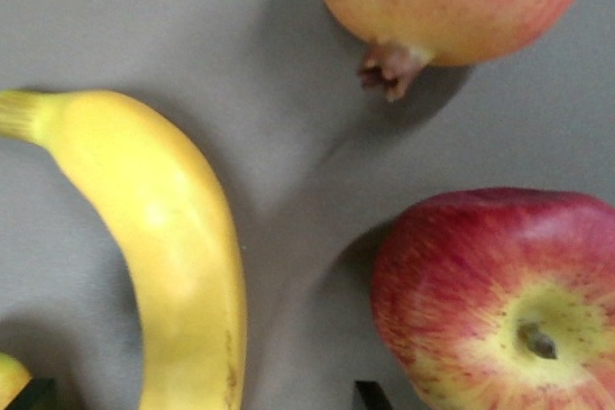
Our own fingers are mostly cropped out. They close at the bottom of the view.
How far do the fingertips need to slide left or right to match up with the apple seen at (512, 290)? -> From here, 7.6 centimetres to the right.
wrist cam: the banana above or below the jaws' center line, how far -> Offset is 7.7 centimetres up.
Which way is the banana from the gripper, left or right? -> Left, no doubt.
